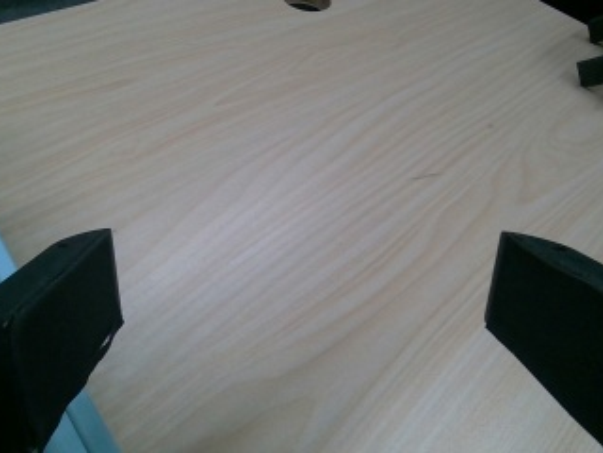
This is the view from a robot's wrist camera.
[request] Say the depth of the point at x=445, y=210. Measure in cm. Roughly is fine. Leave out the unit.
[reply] 27
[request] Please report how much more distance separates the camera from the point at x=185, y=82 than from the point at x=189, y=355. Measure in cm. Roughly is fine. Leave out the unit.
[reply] 11
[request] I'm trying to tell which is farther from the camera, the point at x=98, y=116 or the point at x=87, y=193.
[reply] point at x=98, y=116
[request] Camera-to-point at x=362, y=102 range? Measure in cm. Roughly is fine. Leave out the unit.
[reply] 32
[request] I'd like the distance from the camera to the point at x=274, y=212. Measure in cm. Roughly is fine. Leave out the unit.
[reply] 25
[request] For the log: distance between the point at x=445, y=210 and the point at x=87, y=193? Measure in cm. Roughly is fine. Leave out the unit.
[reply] 22
